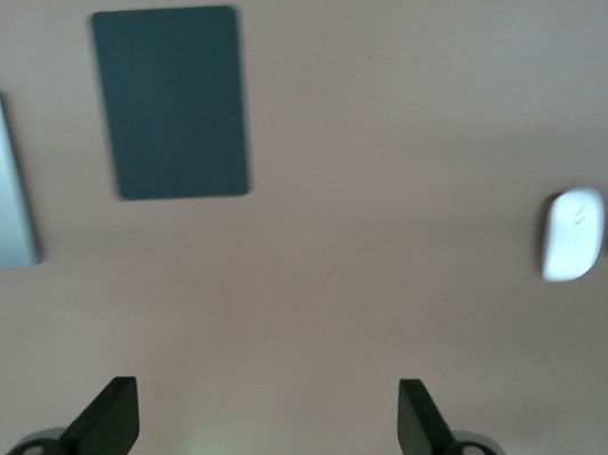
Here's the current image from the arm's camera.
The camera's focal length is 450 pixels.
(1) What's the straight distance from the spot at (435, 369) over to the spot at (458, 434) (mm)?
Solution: 120 mm
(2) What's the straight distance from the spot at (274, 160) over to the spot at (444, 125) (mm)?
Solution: 201 mm
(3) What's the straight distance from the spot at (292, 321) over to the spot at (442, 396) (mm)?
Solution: 243 mm
